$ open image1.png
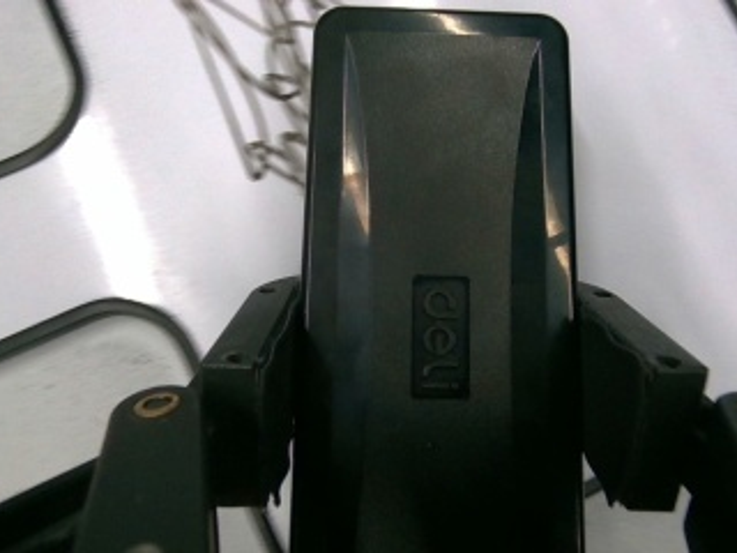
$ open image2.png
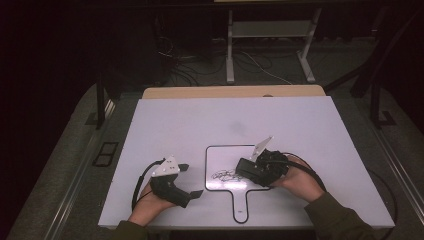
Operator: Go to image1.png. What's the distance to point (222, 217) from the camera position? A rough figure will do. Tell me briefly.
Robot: Around 12 centimetres.
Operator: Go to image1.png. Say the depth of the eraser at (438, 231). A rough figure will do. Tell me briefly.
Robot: 8 centimetres from the camera.
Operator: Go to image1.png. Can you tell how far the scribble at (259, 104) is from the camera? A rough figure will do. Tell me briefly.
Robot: Estimated at 12 centimetres.
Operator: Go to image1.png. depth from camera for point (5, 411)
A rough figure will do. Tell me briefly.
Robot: It's 11 centimetres away.
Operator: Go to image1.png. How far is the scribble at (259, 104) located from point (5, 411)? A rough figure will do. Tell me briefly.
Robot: Estimated: 9 centimetres.
